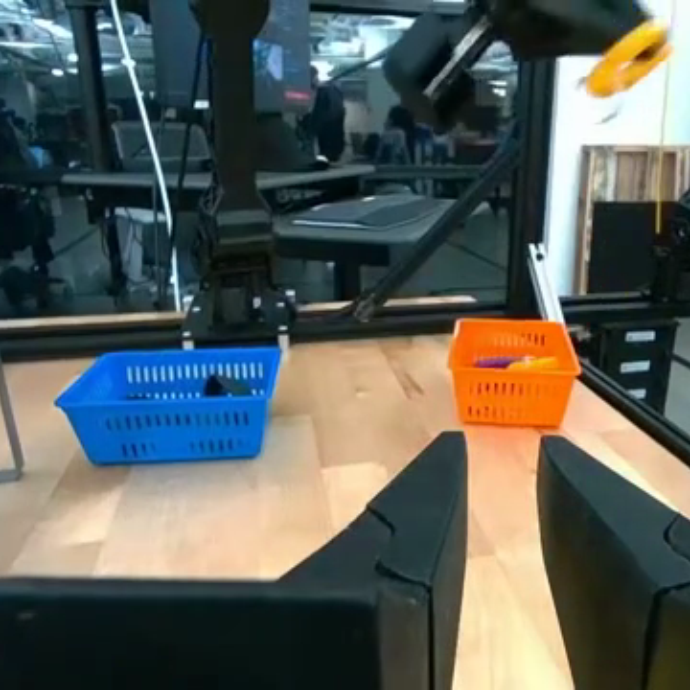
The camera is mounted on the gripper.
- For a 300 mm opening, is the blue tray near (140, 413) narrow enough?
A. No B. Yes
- B.
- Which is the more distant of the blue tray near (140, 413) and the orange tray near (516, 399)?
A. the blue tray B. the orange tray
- B.
